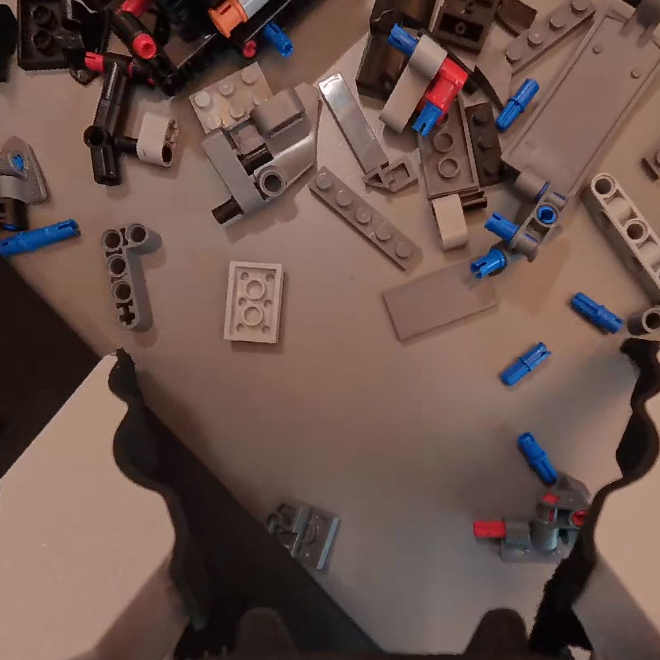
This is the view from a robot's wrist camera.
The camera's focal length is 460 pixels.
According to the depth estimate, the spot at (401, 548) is 5.3 in from the camera.
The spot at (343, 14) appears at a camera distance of 6.2 in.
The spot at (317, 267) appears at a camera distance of 5.9 in.
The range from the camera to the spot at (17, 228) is 6.4 in.
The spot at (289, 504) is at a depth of 5.4 in.
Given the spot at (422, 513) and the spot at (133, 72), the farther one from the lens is the spot at (133, 72).
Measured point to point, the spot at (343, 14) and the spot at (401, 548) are 6.6 in apart.
